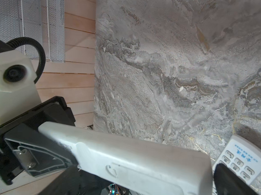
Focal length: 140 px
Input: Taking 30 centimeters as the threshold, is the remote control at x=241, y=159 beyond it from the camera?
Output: no
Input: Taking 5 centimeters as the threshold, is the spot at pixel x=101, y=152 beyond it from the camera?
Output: yes
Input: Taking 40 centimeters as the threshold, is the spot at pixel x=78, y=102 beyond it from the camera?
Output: yes
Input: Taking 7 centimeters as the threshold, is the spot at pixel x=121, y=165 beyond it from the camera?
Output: yes
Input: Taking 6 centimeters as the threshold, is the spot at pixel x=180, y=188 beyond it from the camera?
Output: yes
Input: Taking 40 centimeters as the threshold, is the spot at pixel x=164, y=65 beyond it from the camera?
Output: no
